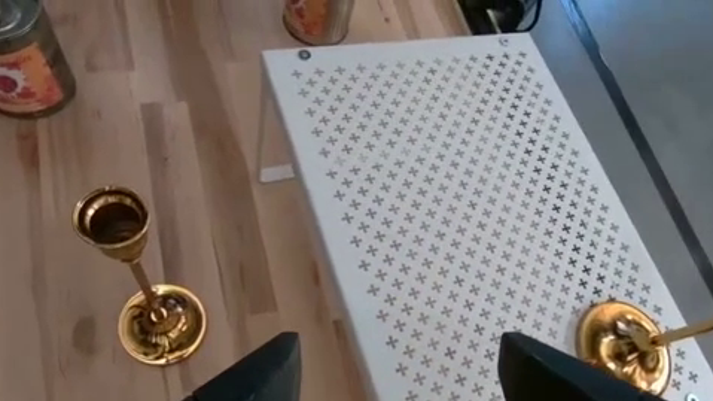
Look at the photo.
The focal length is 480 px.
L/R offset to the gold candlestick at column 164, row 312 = left 16.9 cm
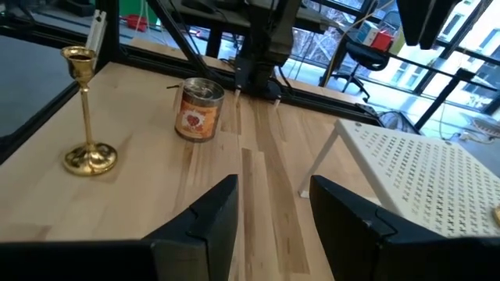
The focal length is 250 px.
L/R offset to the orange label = left 11.2 cm
